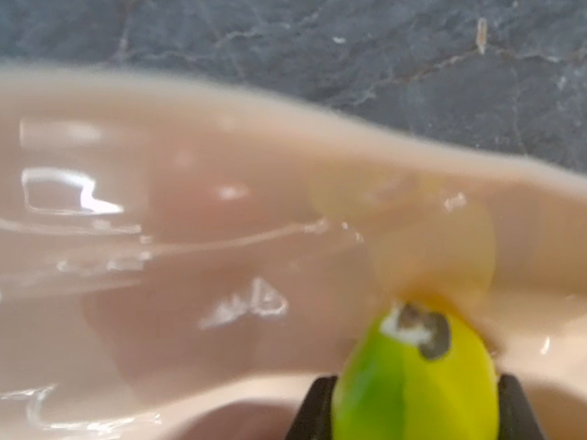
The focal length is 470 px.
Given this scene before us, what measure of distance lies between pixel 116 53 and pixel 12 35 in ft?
0.057

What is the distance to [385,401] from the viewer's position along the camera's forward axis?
72mm

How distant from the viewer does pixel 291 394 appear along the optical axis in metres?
0.122

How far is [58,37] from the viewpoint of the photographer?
0.314 feet

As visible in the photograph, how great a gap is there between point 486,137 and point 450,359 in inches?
1.75

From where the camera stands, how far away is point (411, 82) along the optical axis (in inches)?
3.54

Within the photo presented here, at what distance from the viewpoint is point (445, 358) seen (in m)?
0.073

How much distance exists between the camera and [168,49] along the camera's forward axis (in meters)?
0.094

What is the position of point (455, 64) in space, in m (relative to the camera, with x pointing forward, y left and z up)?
(0.087, -0.032, 0.029)

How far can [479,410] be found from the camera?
0.237 feet

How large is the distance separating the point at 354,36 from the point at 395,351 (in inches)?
2.11

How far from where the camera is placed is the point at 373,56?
0.089 m

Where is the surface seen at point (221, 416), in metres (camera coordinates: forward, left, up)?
(0.125, 0.014, -0.041)

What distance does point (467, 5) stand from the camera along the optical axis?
3.22 inches

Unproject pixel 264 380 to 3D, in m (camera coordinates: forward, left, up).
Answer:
(0.122, 0.005, -0.034)
